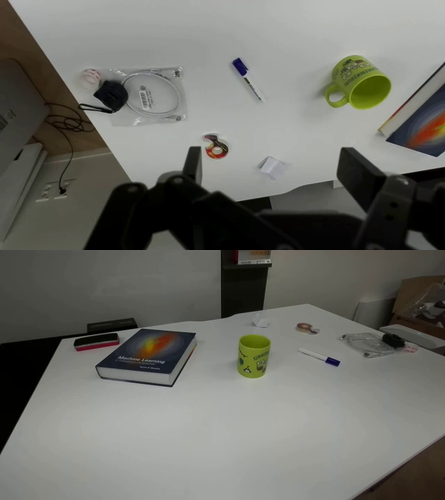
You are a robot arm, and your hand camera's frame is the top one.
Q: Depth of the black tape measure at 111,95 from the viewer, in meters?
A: 0.559 meters.
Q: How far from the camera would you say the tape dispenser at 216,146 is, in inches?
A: 28.2 inches.
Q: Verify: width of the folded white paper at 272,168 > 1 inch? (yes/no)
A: Yes.
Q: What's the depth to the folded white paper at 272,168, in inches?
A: 31.3 inches.
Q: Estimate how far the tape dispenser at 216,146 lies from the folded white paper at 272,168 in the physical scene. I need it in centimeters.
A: 20.6 centimeters.
